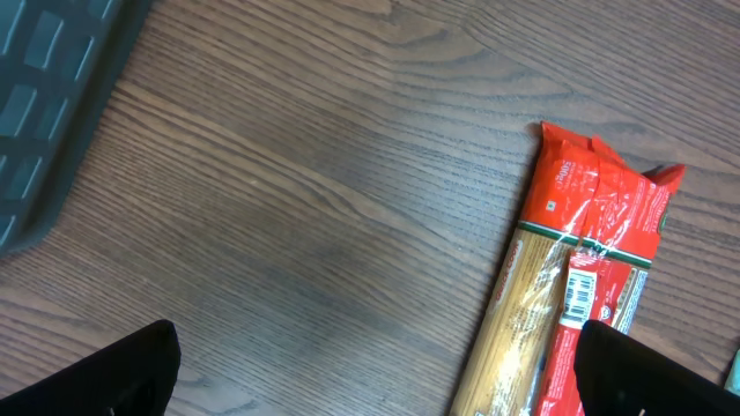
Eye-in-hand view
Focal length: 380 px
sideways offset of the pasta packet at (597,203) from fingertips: Right: 131 mm.
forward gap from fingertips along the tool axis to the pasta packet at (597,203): 125 mm.
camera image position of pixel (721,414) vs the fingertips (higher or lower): Lower.
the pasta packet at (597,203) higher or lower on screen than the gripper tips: Higher.
